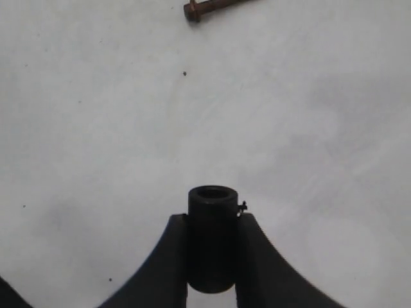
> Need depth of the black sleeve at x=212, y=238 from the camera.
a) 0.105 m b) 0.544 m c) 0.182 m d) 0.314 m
a
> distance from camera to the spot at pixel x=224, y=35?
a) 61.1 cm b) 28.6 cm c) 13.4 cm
b
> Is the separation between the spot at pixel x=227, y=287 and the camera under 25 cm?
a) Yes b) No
a
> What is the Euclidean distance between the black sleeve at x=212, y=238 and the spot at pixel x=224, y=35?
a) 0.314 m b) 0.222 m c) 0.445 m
b
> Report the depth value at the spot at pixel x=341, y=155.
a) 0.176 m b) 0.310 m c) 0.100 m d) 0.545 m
b
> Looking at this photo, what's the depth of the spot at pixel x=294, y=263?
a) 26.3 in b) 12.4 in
b
